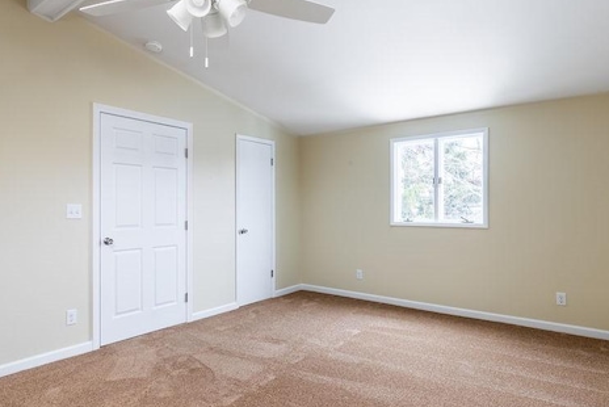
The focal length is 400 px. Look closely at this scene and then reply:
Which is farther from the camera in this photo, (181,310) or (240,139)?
(240,139)

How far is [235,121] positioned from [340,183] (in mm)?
1625

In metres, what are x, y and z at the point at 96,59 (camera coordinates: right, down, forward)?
(-1.83, -1.26, 3.38)

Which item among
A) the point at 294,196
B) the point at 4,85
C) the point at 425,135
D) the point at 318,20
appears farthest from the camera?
the point at 294,196

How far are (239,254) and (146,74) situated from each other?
2246mm

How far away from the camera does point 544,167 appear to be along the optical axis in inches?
157

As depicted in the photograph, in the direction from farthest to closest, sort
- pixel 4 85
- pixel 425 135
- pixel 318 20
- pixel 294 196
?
pixel 294 196 → pixel 425 135 → pixel 4 85 → pixel 318 20

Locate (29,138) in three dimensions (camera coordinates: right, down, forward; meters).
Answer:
(-2.12, -0.50, 2.93)

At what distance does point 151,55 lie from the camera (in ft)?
12.5

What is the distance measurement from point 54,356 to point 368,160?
3922mm

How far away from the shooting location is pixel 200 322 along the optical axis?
4080 mm

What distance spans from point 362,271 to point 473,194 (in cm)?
163

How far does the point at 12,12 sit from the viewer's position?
2.85 meters

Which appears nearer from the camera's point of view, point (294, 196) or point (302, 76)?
point (302, 76)

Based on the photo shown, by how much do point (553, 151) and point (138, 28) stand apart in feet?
13.0

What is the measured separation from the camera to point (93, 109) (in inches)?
131

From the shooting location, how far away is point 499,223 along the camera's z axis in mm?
4220

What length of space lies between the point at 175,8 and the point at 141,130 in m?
2.11

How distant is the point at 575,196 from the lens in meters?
3.83

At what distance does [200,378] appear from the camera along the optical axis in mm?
2740

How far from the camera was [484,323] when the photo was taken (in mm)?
4175

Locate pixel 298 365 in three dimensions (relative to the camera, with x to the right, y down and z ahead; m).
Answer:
(-0.05, 1.24, 3.01)

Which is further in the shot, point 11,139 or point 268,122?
point 268,122
